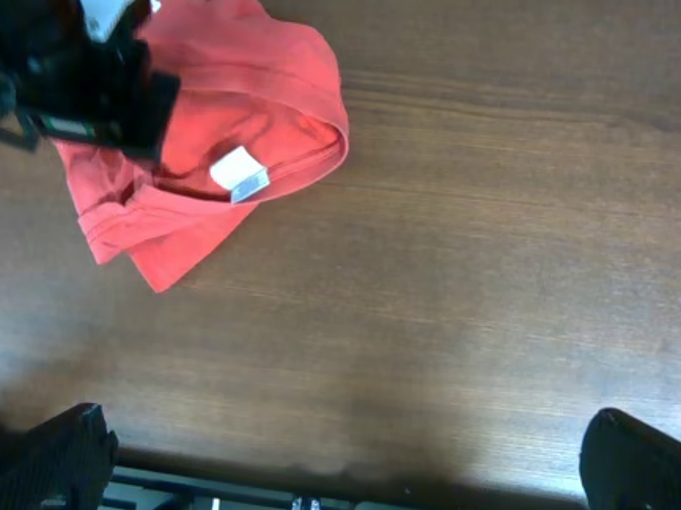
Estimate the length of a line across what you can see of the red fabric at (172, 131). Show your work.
Real size ≈ 24.0 cm
Opposite edges: (74, 202), (315, 31)
Size in pixels = √((315 − 74)² + (202 − 31)²) = 296 px
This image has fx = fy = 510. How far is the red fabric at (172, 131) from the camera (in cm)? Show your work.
Distance from the camera = focal length × real size / size in pixels = 510 × 24.0 / 296 = 41.4 cm
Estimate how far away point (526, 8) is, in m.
0.45
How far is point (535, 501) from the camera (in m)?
0.40
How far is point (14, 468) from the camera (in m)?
0.07
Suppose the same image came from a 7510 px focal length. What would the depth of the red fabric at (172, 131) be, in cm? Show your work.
Distance from the camera = focal length × real size / size in pixels = 7510 × 24.0 / 296 = 608.9 cm
